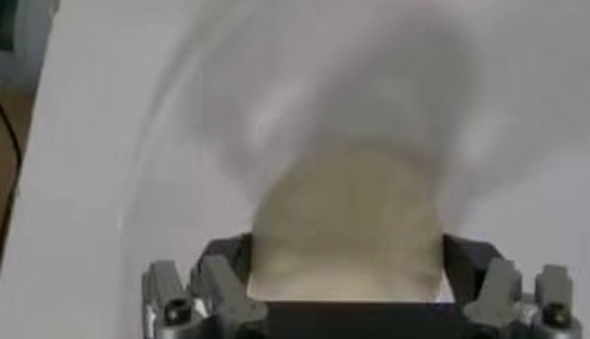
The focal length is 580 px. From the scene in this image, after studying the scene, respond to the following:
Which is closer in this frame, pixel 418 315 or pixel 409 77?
pixel 418 315

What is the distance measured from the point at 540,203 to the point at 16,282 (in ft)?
0.789

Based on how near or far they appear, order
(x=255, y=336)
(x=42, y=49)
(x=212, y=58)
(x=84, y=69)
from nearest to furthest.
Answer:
1. (x=255, y=336)
2. (x=212, y=58)
3. (x=84, y=69)
4. (x=42, y=49)

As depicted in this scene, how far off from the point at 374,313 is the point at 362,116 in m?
0.110

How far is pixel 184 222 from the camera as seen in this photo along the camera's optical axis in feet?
0.857

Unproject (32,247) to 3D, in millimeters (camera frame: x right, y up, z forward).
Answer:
(-121, -35, 275)

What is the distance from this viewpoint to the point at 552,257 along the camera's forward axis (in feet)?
0.838

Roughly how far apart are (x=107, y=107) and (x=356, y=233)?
12.9cm

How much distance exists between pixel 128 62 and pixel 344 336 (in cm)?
17.2

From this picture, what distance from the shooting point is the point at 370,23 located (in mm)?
246

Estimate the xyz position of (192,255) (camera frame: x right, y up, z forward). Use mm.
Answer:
(-45, -38, 265)

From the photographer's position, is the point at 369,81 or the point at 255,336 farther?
the point at 369,81

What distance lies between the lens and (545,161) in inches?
9.95

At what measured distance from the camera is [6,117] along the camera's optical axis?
2.894 feet

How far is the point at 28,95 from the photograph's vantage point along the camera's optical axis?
0.857m

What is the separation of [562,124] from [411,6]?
8.6 centimetres

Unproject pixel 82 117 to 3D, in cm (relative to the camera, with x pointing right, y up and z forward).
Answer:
(-9.8, 2.4, 27.1)

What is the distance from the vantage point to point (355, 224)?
23.4 cm

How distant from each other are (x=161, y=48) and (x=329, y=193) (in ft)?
0.342

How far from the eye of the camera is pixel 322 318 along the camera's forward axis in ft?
0.539

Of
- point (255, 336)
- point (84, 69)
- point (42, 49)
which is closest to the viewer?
point (255, 336)

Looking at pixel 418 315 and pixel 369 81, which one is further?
pixel 369 81

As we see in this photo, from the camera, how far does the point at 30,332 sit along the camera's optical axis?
27.7cm
